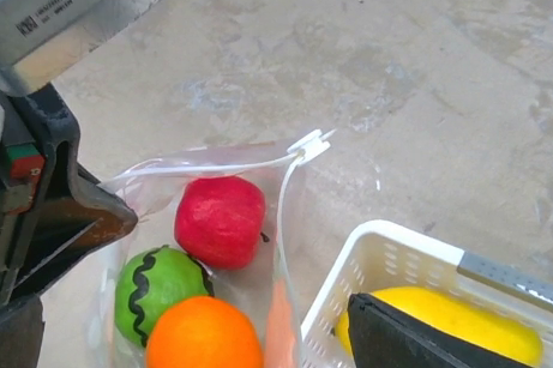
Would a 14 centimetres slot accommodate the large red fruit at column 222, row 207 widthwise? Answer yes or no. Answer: Yes
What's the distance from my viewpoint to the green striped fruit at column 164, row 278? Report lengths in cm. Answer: 37.8 centimetres
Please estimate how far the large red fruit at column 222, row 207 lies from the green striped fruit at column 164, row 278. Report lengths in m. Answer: 0.068 metres
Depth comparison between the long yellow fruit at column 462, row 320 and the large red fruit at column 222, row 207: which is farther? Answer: The large red fruit
